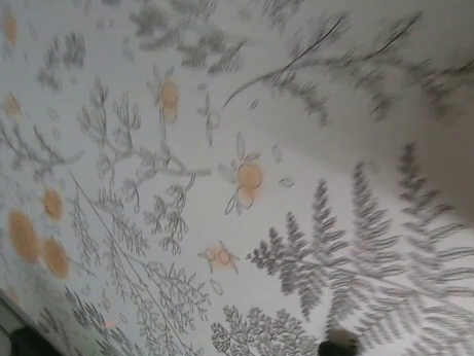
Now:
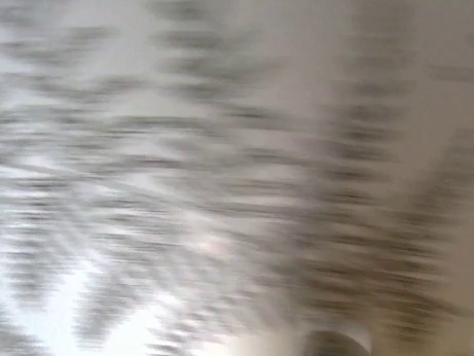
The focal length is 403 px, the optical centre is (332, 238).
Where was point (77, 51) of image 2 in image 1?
[446, 232]
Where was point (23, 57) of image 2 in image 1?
[412, 230]
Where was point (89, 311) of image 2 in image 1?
out of view
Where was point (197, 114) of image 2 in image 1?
out of view
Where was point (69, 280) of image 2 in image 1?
[383, 348]
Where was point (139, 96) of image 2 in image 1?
out of view
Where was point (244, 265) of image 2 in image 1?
out of view
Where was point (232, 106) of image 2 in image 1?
out of view
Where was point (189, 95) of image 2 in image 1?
out of view
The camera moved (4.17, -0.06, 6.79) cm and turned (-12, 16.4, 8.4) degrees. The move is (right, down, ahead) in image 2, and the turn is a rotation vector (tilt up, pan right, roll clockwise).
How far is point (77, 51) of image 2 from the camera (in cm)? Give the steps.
In image 1: (446, 232)
Lens distortion: small
With the camera's turn undone = (446, 232) rotated by (12, -16.4, -8.4) degrees = (321, 139)
Shift in x = 321 - 77 = 244 px
Pixels from centre = 321 - 332 = -11 px
Depth = (focal length · move right - pixels from centre · move ahead) / shift = (403 · 4.17 - (-11) · 6.79) / 244 = (1680.51 - (-74.69)) / 244 = 1755.2 / 244 = 7.2 cm
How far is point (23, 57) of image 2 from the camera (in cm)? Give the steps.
In image 1: (412, 230)
Lens distortion: small
With the camera's turn undone = (412, 230) rotated by (12, -16.4, -8.4) degrees = (288, 141)
Shift in x = 288 - 23 = 265 px
Pixels from centre = 288 - 332 = -44 px
Depth = (focal length · move right - pixels from centre · move ahead) / shift = (403 · 4.17 - (-44) · 6.79) / 265 = (1680.51 - (-298.76)) / 265 = 1979.27 / 265 = 7.5 cm
